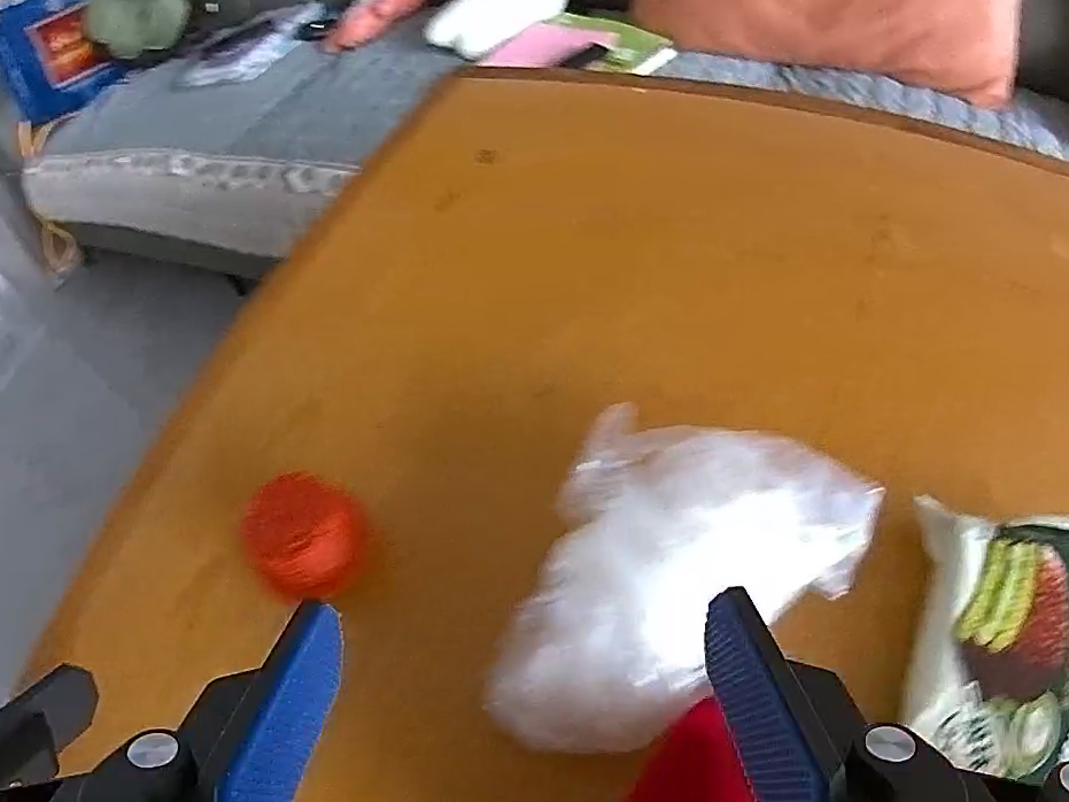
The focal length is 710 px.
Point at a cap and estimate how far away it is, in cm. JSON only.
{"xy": [306, 536], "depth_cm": 20.6}
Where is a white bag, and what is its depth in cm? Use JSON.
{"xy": [672, 599], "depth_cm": 15.9}
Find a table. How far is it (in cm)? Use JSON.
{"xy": [752, 254], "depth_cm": 27.7}
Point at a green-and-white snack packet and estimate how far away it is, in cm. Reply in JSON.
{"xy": [1016, 645], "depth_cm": 14.7}
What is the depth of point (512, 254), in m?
0.30
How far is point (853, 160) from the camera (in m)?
0.30
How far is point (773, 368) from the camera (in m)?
0.24
